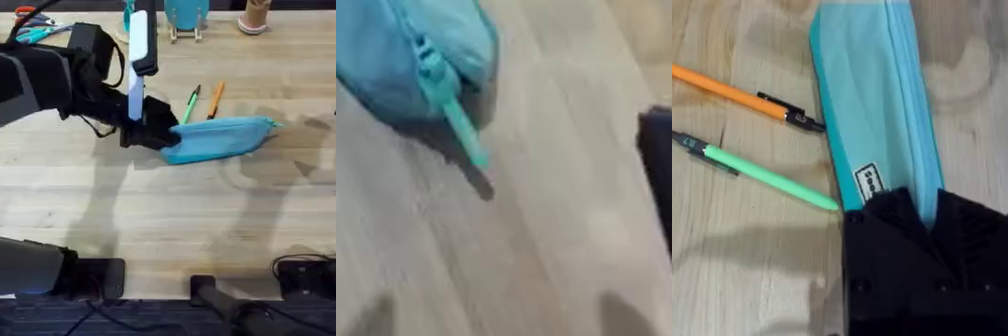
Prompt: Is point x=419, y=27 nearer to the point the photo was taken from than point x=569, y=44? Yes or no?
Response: yes

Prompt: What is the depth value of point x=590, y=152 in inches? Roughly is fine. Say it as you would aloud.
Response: seventeen inches

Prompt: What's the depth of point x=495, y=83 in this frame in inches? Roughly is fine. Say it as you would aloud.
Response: seventeen inches

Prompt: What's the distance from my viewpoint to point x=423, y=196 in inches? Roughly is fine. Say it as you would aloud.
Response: sixteen inches

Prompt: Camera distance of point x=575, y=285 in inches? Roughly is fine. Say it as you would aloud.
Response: sixteen inches

